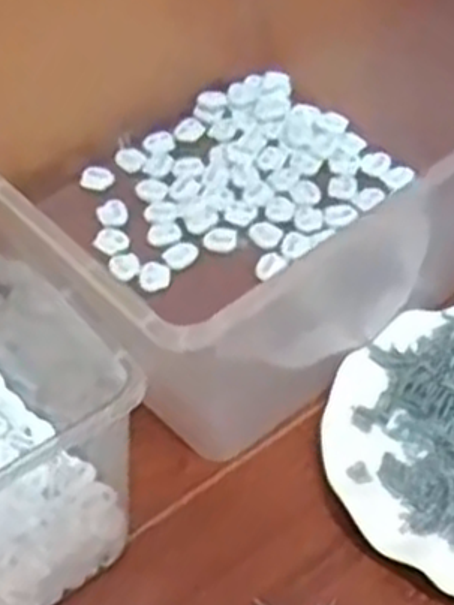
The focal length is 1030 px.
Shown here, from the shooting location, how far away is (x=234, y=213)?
2.303 feet

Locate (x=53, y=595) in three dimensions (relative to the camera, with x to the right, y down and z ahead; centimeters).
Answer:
(-8.8, 14.8, 51.6)

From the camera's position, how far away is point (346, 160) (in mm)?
727

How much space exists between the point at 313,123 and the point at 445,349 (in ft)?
0.79

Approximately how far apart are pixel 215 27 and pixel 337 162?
15.3cm

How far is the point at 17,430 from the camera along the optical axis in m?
0.57

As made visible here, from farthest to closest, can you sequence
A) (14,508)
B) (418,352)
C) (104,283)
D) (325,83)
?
(325,83)
(418,352)
(14,508)
(104,283)

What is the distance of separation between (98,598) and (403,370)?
209 millimetres

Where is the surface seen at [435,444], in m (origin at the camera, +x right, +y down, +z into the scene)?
(0.114, 0.077, 0.557)

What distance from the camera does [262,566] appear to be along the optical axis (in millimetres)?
534

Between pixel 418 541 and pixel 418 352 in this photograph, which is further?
pixel 418 352

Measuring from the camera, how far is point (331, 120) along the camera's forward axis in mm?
749

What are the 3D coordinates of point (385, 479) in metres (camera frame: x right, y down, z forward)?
(0.085, 0.095, 0.545)

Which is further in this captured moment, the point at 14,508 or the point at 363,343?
the point at 363,343

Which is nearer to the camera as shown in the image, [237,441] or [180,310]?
[237,441]

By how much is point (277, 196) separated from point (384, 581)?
289mm

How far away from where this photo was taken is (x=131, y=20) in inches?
29.30

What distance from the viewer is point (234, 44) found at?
2.649ft

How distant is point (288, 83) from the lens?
778 millimetres

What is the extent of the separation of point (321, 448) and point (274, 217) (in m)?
0.20

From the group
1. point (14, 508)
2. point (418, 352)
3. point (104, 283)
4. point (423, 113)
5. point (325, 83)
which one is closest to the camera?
point (104, 283)

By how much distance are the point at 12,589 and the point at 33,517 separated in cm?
4.3

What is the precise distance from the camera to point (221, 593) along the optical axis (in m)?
0.53
